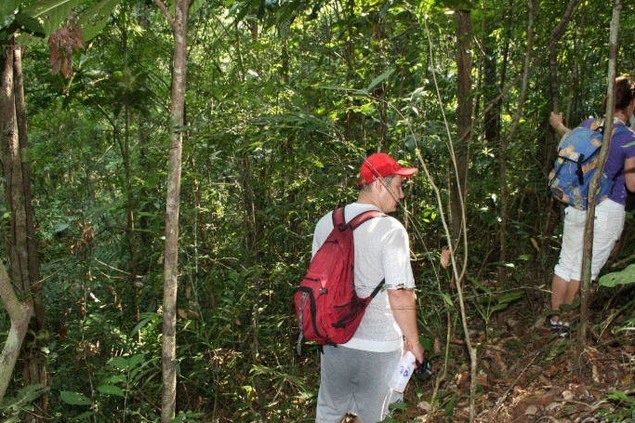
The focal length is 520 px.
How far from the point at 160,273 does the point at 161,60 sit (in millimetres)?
4201

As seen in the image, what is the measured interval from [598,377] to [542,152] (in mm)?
3094

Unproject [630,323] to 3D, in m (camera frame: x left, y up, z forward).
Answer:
(-1.80, -0.65, 2.93)

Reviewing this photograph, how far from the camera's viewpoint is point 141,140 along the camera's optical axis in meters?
7.99

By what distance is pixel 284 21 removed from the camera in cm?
448

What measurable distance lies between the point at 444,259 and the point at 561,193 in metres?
1.72

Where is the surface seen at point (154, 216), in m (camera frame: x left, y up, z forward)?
(1.34, -0.04, 4.28)

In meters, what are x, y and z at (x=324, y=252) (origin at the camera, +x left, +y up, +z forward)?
(-0.05, -0.24, 3.07)

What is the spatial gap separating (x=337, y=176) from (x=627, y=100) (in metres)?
2.43

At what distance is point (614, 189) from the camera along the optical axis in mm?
3681

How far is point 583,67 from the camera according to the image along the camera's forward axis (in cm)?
534

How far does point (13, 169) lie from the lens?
12.3ft

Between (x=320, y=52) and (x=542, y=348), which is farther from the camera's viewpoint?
(x=320, y=52)

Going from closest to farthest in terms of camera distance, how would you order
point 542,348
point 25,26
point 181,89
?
point 25,26 → point 181,89 → point 542,348

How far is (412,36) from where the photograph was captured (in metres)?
4.77

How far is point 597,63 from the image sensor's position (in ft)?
19.6

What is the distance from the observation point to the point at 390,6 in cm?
393

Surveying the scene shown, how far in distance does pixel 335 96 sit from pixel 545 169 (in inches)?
99.4

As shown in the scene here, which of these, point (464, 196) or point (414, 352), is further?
point (464, 196)

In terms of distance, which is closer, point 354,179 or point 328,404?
point 328,404

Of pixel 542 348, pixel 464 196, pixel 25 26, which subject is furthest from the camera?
pixel 464 196

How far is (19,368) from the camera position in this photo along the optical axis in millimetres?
4548

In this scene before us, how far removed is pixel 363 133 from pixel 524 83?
5.19 ft
